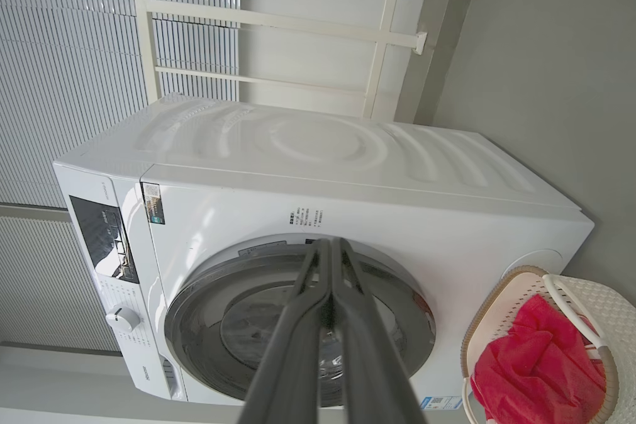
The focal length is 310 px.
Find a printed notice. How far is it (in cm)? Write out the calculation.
Position in the image: (306, 217)
Edge pixels: (289, 215), (322, 218)
Apparent span = sqrt((322 - 289)^2 + (218 - 215)^2) = 33 px
Real span: about 4.9 cm
Depth = focal length * real span / apparent span = 310 * 4.9 / 33 = 46.0 cm
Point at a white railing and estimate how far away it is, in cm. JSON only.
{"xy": [381, 36], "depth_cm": 115.4}
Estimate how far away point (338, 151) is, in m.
0.62
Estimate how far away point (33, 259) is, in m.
1.65
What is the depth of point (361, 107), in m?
1.35
